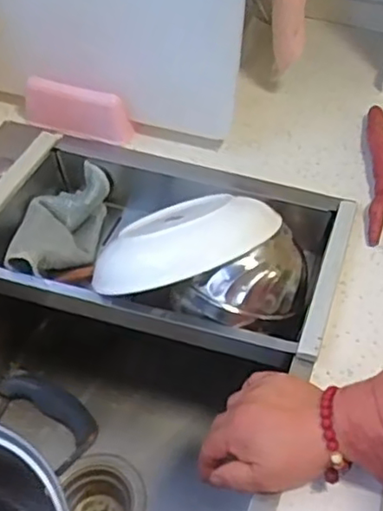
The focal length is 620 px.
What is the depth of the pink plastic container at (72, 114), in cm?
74.3
